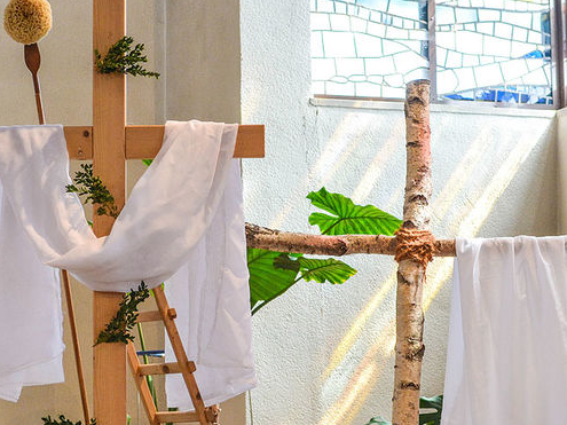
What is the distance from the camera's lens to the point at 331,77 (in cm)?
663

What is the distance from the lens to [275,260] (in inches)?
213

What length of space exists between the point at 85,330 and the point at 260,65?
179 centimetres

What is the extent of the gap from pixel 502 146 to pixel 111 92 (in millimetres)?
3474

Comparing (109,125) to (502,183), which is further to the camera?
(502,183)

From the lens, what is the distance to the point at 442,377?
258 inches

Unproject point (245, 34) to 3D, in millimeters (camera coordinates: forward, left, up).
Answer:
(6291, 192, 900)

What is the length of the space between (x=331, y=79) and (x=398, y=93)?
1.27ft

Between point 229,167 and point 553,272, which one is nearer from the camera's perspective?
point 229,167

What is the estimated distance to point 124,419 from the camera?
3.64 metres

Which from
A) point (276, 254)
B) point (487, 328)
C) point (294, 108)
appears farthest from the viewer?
point (294, 108)

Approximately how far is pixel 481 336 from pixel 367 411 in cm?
190

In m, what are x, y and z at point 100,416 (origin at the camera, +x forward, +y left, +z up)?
(3.62, 0.54, -0.60)

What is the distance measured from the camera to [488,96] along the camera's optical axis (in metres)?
6.94

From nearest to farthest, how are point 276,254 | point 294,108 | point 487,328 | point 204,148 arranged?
point 204,148, point 487,328, point 276,254, point 294,108

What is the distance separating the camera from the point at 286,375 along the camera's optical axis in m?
6.17

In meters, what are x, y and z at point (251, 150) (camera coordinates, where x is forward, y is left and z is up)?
(3.82, 0.10, 0.19)

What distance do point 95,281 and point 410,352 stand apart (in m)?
1.65

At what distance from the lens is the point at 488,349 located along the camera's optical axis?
178 inches

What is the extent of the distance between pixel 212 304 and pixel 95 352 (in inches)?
16.1

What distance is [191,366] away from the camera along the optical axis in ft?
14.3

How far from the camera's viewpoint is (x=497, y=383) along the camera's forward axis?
4516 mm

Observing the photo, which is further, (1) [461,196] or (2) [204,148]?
(1) [461,196]
